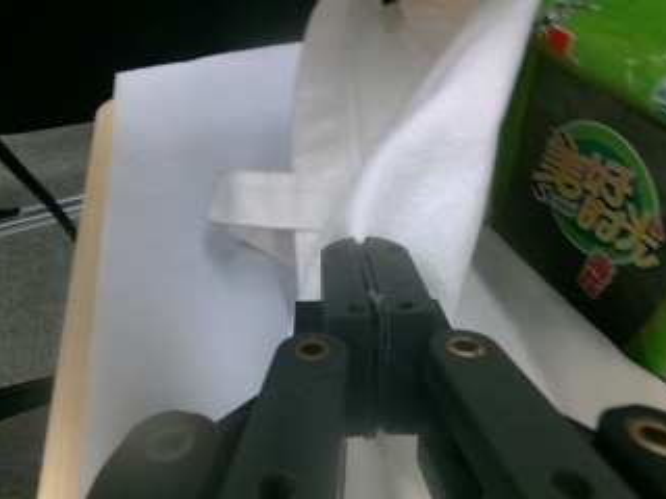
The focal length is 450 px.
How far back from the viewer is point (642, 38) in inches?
5.07

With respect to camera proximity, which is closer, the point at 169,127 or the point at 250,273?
the point at 250,273

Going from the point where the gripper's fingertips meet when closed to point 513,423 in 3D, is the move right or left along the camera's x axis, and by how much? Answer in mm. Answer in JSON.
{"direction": "right", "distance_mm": 17}

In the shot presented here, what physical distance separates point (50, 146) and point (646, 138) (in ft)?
5.28

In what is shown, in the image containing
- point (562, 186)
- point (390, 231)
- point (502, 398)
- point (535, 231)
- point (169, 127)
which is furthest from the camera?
point (169, 127)

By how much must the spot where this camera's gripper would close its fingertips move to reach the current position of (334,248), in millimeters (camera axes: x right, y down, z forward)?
(-5, -7, 7)

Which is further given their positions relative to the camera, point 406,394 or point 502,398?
point 406,394

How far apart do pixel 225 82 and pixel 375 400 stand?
1.026ft

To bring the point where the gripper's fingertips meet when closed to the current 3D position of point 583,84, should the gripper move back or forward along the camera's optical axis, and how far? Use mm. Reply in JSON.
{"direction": "forward", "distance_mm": 30}

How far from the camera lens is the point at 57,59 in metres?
1.07

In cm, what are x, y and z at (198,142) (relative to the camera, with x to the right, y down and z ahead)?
(-8.9, -7.1, 29.8)

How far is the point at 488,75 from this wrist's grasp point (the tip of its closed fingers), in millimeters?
65

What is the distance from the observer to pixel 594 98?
141 mm

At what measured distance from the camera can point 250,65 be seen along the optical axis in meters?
0.35

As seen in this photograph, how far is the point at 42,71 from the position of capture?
1.09 m

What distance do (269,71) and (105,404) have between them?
0.26 metres

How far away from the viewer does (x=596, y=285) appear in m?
0.18

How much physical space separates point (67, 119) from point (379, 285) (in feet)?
4.60

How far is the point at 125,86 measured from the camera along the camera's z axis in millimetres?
346

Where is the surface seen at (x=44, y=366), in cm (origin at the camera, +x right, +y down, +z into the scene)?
(-60.6, 24.7, 92.8)

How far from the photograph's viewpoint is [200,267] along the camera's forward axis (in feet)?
0.77

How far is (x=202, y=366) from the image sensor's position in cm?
19.9

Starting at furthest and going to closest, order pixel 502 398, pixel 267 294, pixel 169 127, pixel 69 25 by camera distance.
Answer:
pixel 69 25 > pixel 169 127 > pixel 267 294 > pixel 502 398

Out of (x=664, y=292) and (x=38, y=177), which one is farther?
(x=38, y=177)

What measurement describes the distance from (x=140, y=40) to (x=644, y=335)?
1.17 meters

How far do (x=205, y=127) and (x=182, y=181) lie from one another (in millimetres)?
53

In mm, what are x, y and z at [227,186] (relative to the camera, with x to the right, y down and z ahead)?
(-51, -31, 219)
